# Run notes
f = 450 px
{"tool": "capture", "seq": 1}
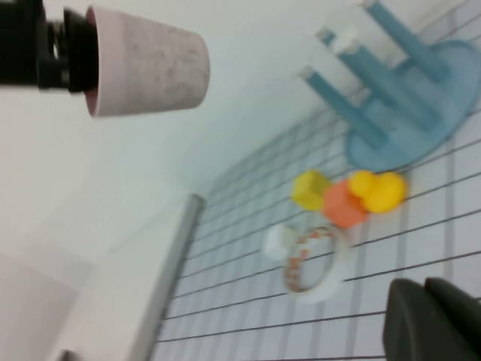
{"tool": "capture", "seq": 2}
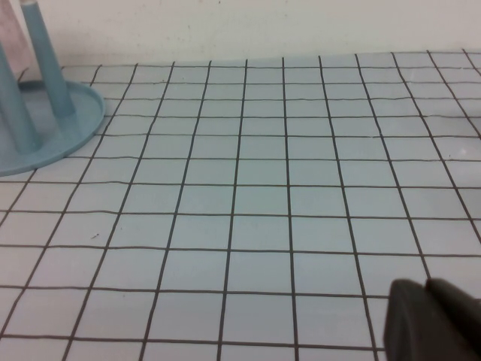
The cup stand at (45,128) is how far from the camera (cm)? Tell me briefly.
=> Roughly 42.9 centimetres from the viewpoint.
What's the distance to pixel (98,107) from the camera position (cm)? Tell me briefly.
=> 45.3 centimetres or so.
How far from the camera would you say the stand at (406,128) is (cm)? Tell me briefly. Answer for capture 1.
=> Depth: 44.6 centimetres.
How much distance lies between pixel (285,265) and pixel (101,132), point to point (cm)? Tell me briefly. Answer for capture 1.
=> ~44.8 centimetres
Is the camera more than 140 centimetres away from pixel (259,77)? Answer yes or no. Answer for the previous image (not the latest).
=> no
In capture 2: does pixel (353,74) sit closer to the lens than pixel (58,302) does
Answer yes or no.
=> no
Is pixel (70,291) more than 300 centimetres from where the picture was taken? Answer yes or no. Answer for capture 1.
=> no
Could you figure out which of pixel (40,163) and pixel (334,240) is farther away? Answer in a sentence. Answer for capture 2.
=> Pixel (40,163) lies farther out.
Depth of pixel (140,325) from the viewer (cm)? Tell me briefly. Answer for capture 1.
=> Roughly 69.6 centimetres from the viewpoint.
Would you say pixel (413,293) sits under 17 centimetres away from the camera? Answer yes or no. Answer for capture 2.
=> yes
